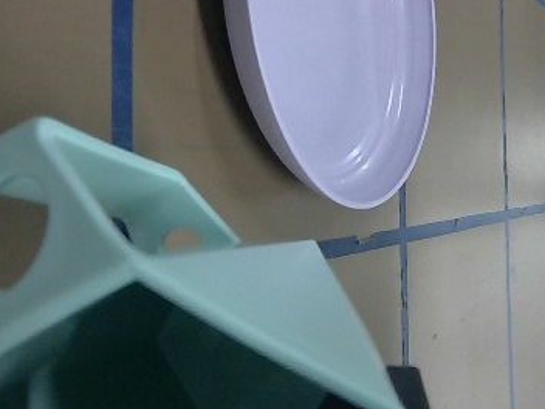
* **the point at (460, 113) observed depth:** 55 centimetres
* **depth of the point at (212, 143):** 29 centimetres
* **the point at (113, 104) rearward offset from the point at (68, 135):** 10 centimetres
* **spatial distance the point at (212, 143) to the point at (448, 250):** 29 centimetres
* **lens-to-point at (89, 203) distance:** 12 centimetres
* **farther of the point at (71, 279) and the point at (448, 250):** the point at (448, 250)
